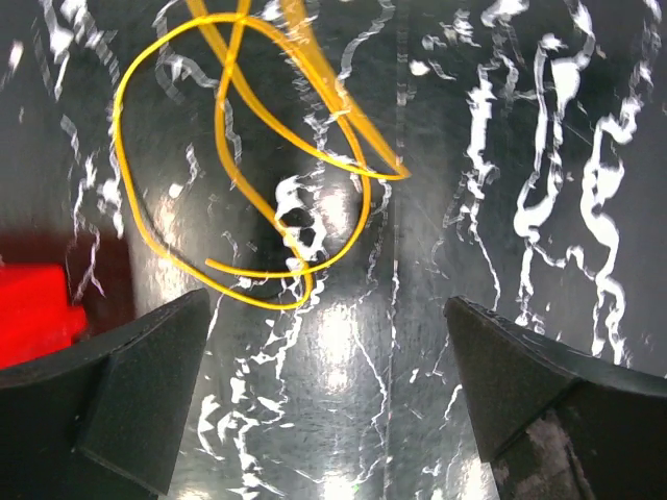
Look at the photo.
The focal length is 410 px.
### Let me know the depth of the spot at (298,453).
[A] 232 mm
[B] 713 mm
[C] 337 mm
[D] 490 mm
A

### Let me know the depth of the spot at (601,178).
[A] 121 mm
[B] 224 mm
B

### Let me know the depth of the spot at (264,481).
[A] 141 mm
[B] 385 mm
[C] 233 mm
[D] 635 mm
C

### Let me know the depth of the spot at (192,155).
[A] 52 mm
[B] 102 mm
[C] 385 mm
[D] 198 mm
D

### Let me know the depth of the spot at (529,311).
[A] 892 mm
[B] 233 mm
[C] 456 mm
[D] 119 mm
B

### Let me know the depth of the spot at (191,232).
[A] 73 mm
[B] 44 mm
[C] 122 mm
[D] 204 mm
D

